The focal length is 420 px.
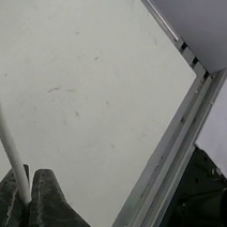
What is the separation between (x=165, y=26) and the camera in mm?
662

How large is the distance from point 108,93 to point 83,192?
129 mm

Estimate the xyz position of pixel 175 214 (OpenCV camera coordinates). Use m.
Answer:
(0.070, 0.118, 0.501)

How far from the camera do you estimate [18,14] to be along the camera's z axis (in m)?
0.439

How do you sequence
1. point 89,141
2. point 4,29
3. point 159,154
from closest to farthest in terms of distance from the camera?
point 4,29 → point 89,141 → point 159,154

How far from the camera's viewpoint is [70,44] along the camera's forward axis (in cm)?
47.8

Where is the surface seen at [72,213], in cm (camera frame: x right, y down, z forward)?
(-1.0, 2.4, 9.9)

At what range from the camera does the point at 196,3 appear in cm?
65.9

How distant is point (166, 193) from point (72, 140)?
0.481ft

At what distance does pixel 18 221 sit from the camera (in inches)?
3.68

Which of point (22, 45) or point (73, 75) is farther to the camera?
point (73, 75)

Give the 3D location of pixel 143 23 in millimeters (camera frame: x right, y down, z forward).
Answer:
(40, -123, 592)

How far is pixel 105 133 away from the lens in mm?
472

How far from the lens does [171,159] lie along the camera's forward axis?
55.7cm

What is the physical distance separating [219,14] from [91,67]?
0.263 metres

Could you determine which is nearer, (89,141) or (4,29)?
(4,29)

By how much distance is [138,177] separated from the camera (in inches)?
19.18

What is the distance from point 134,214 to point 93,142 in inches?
3.73

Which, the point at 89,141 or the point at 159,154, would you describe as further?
the point at 159,154

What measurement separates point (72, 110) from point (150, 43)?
190 mm

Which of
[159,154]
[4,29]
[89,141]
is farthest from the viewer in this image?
[159,154]

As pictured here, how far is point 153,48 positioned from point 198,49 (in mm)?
147

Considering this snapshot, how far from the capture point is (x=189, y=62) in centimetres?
66.7
